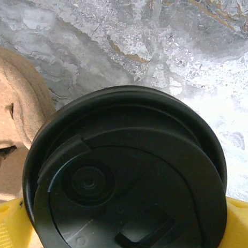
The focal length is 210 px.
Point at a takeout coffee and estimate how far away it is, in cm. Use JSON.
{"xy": [126, 178], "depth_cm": 7.2}
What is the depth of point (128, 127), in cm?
6.7
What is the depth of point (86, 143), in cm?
6.7
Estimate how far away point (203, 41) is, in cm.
17.5
